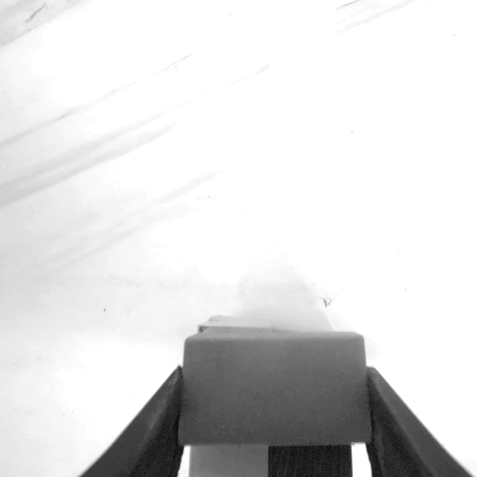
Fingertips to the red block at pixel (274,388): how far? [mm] 8
